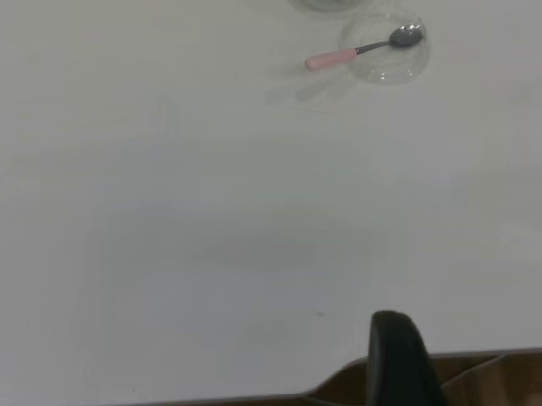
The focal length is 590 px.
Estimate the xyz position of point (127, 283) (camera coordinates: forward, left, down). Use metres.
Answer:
(0.480, 0.118, 0.066)

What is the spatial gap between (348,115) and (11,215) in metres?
0.314

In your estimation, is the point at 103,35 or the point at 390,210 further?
the point at 103,35

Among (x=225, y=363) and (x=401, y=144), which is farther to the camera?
(x=401, y=144)

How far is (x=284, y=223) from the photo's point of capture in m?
0.506

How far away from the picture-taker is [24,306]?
47.1cm

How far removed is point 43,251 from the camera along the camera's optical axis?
49.2 cm

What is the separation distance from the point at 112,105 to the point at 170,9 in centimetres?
12.8

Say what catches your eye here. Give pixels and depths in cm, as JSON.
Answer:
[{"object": "pink spoon", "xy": [360, 51], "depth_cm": 58.9}]

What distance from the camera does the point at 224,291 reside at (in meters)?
0.478

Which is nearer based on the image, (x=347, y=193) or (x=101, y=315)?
(x=101, y=315)

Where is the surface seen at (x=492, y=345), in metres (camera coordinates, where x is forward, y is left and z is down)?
(0.461, -0.174, 0.112)

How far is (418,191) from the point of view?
0.521 m

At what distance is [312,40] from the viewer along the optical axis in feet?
1.958

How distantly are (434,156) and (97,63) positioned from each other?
334 millimetres

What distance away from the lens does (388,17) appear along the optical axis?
61.1 centimetres

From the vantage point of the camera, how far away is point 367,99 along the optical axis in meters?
0.566

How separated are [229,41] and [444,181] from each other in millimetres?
252
